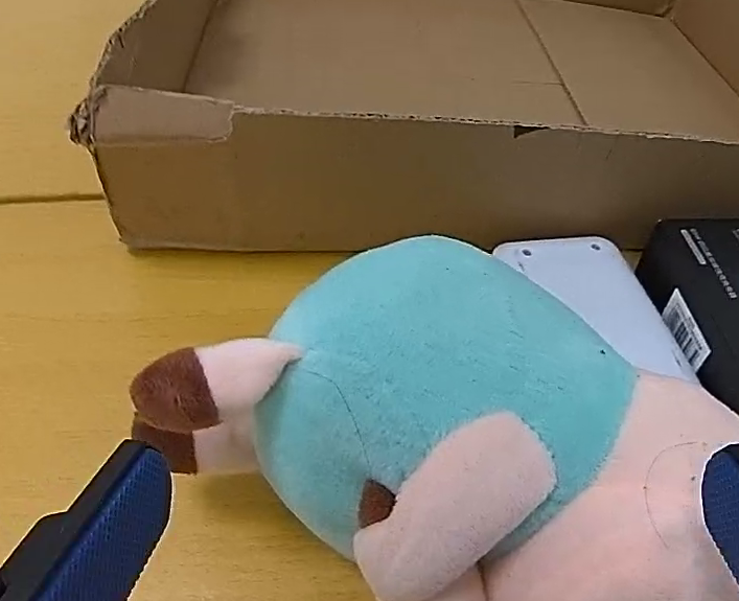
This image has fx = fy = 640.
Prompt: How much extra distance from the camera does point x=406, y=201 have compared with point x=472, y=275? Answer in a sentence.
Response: Point x=406, y=201 is farther from the camera than point x=472, y=275 by 107 mm.

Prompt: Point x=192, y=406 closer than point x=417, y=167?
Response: yes

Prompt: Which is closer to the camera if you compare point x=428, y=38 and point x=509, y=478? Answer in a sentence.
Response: From the camera's viewpoint, the closer of point x=428, y=38 and point x=509, y=478 is point x=509, y=478.

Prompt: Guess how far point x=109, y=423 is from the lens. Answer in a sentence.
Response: From where the picture was taken, point x=109, y=423 is about 235 mm away.

